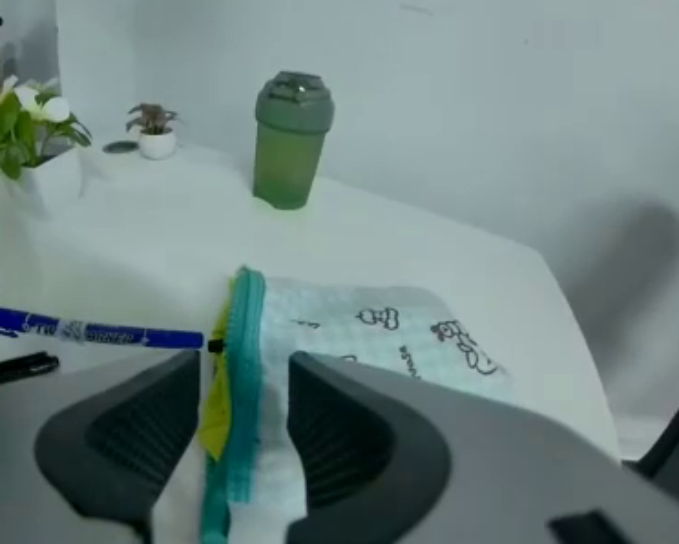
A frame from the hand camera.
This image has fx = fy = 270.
Does the gap between the lens and the spot at pixel 468,75 exceed 54 cm? -> No.
From where the camera stands, is the spot at pixel 495,278 or the spot at pixel 17,245 closer? Tell me briefly. -> It looks like the spot at pixel 17,245 is nearer.
How far off is the spot at pixel 39,282 from whoever took this picture? Give it in cm. Tell me briefly. -> It's roughly 13.8 cm from the lens.
